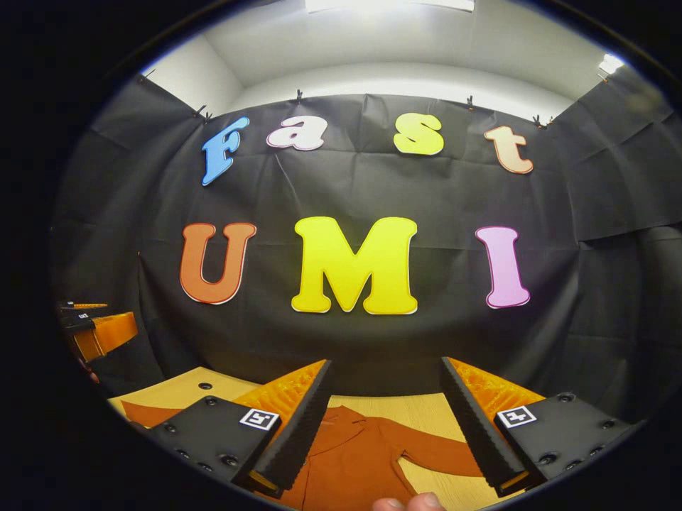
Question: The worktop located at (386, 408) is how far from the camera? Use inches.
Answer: 21.2 inches

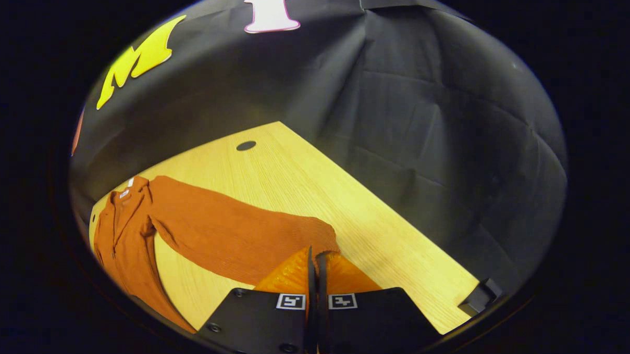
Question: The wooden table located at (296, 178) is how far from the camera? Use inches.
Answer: 10.2 inches

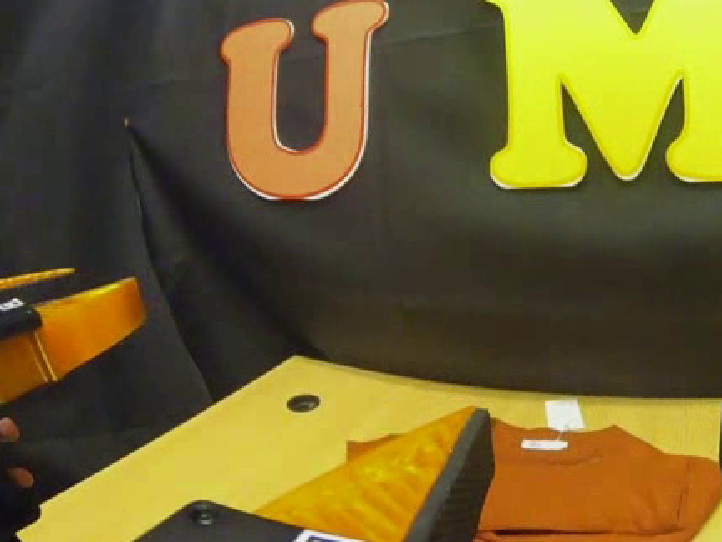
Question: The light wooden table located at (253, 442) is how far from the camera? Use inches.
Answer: 29.0 inches

